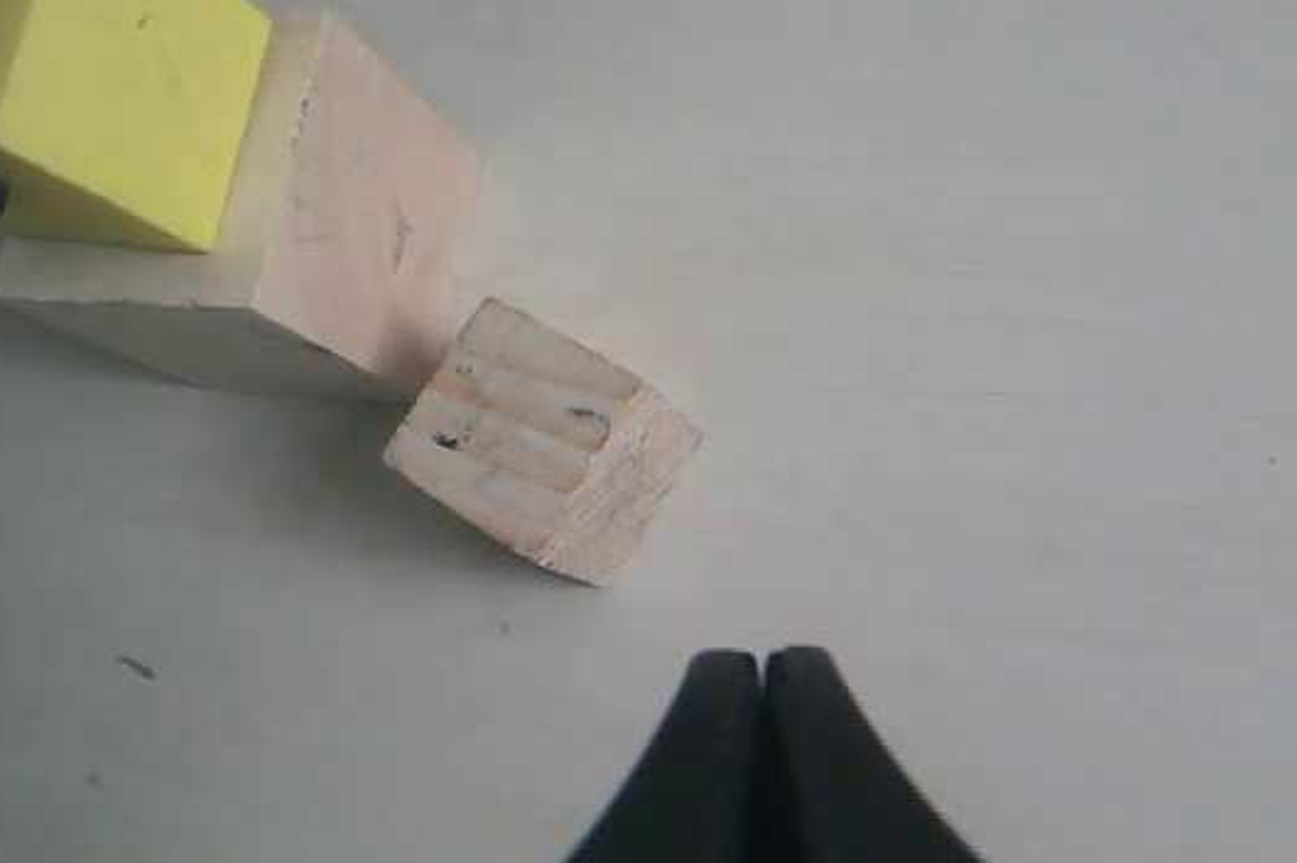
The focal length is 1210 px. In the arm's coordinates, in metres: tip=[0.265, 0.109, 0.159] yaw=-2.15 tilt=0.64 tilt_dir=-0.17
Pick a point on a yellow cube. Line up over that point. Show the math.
Yellow cube: at (116, 57)
Where the gripper would land: (950, 705)
Error right in the picture: about -0.156 m
Error up in the picture: about 0.130 m
Picture right, in the arm's axes = (cos(yaw), sin(yaw)) = (cos(-2.15), sin(-2.15)) = (-0.547, -0.837)
Picture up, in the arm's axes = (-sin(yaw), cos(yaw)) = (0.837, -0.547)
Move = error right * picture right + error up * picture up = -0.156 * (-0.547, -0.837) + 0.130 * (0.837, -0.547) = (0.194, 0.059) m
Goal = tip + move = (0.265, 0.109) + (0.194, 0.059) = (0.459, 0.168) m
Length of the move = sqrt(0.194^2 + 0.059^2) = 0.203 m
Lined up before moving (within 0.02 m)? 0.203 >= 0.02, so no
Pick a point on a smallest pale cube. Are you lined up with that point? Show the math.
Smallest pale cube: at (535, 437)
Where the gripper would land: (950, 705)
Error right in the picture: about -0.091 m
Error up in the picture: about 0.060 m
Picture right, in the arm's axes = (cos(yaw), sin(yaw)) = (cos(-2.15), sin(-2.15)) = (-0.547, -0.837)
Picture up, in the arm's axes = (-sin(yaw), cos(yaw)) = (0.837, -0.547)
Move = error right * picture right + error up * picture up = -0.091 * (-0.547, -0.837) + 0.060 * (0.837, -0.547) = (0.100, 0.043) m
Goal = tip + move = (0.265, 0.109) + (0.100, 0.043) = (0.365, 0.152) m
Length of the move = sqrt(0.100^2 + 0.043^2) = 0.109 m
Lined up (within 0.02 m)? 0.109 >= 0.02, so no
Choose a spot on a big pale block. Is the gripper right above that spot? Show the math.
Big pale block: at (327, 278)
Where the gripper would land: (950, 705)
Error right in the picture: about -0.147 m
Error up in the picture: about 0.102 m
Picture right, in the arm's axes = (cos(yaw), sin(yaw)) = (cos(-2.15), sin(-2.15)) = (-0.547, -0.837)
Picture up, in the arm's axes = (-sin(yaw), cos(yaw)) = (0.837, -0.547)
Move = error right * picture right + error up * picture up = -0.147 * (-0.547, -0.837) + 0.102 * (0.837, -0.547) = (0.166, 0.067) m
Goal = tip + move = (0.265, 0.109) + (0.166, 0.067) = (0.431, 0.176) m
Length of the move = sqrt(0.166^2 + 0.067^2) = 0.179 m
Lined up (within 0.02 m)? 0.179 >= 0.02, so no
